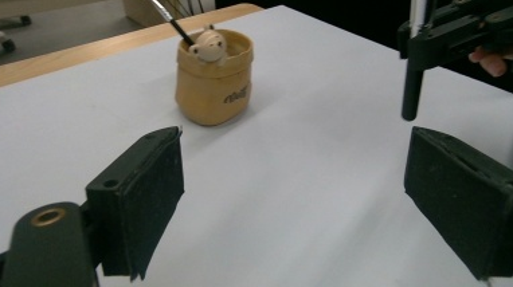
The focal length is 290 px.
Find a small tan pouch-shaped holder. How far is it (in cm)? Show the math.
Pixel: (212, 82)
Endpoints: (177, 75), (250, 79)
Size in pixels = sqrt((250 - 177)^2 + (79 - 75)^2) = 73 px
Physical size: about 7.4 cm
Distance = focal length * physical size / size in pixels = 290 * 7.4 / 73 = 29.4 cm
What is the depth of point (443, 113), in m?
0.375
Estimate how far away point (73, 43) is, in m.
1.639
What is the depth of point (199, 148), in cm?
29.0
